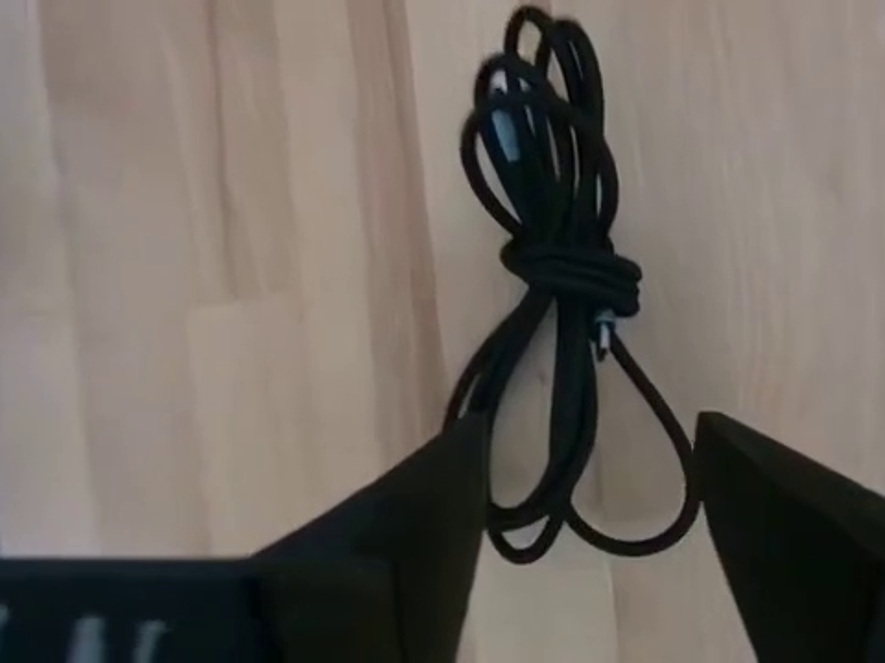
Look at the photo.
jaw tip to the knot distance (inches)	2.3
